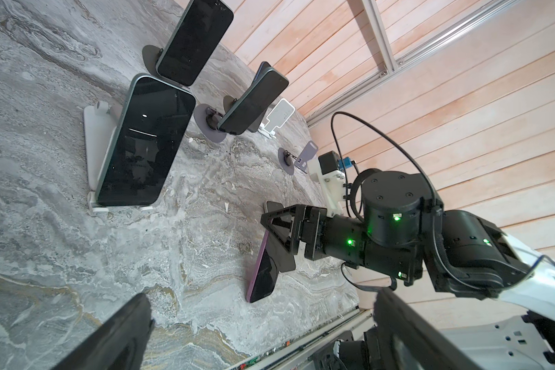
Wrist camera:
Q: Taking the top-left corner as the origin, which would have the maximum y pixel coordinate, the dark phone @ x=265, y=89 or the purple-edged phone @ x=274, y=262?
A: the purple-edged phone
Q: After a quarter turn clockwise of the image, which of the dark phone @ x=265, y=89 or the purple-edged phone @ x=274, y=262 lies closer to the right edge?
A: the dark phone
